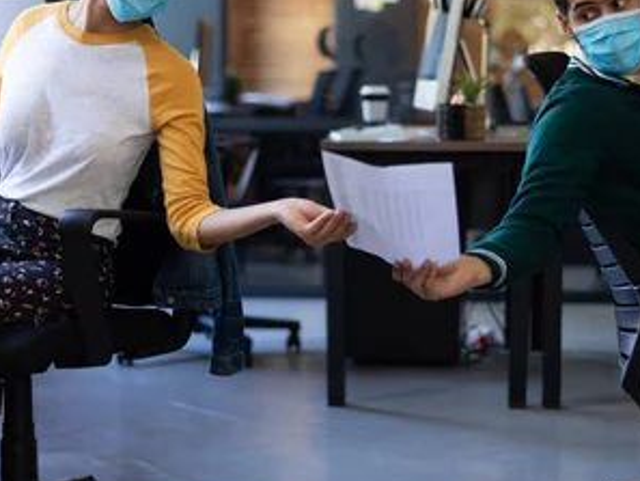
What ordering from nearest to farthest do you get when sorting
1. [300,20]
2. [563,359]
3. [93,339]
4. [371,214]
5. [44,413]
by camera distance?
1. [371,214]
2. [93,339]
3. [44,413]
4. [563,359]
5. [300,20]

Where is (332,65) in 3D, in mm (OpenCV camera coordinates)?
(59, -798, 7317)

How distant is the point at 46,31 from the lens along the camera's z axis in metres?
3.13

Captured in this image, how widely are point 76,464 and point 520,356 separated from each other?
4.56 feet

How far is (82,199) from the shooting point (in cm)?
302

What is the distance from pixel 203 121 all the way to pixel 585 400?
2.13 metres

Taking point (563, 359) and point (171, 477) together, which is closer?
point (171, 477)

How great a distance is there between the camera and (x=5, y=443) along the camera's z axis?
120 inches

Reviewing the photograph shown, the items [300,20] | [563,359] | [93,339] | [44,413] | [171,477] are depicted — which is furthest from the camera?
[300,20]

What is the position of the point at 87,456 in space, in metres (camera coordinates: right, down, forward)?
(-0.59, 0.54, 4.04)

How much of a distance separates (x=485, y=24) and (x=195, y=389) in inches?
58.9

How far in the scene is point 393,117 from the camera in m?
7.33

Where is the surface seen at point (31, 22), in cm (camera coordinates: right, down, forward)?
(-58, -43, 319)

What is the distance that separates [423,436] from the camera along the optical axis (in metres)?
4.28

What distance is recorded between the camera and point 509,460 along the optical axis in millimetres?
4013

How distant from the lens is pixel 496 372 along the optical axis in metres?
5.26

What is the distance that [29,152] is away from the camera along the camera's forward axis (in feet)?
10.1

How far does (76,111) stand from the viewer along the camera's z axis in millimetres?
3017

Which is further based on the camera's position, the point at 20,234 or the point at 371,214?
the point at 20,234

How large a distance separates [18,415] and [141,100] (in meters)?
0.64

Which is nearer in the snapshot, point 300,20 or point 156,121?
point 156,121

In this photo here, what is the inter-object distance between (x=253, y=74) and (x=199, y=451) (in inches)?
139

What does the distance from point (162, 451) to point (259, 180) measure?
10.4 feet
